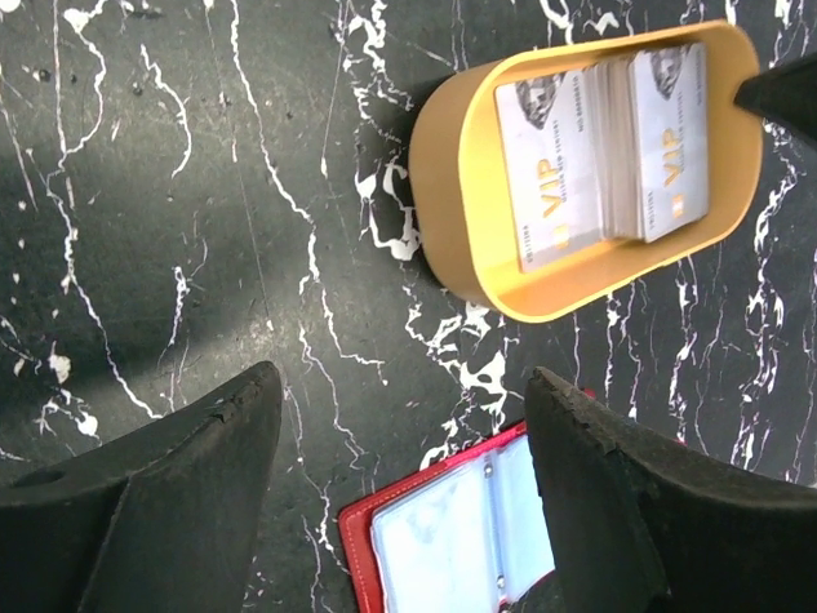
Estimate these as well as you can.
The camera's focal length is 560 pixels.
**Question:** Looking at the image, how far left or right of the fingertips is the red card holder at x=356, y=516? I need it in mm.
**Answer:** 21 mm to the left

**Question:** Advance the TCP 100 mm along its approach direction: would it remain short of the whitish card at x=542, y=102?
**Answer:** yes

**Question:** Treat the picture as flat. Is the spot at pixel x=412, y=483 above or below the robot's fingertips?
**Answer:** below

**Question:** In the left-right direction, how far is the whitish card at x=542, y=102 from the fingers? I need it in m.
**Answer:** 0.062 m to the right

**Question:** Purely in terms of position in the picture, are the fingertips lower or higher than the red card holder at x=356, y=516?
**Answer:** higher

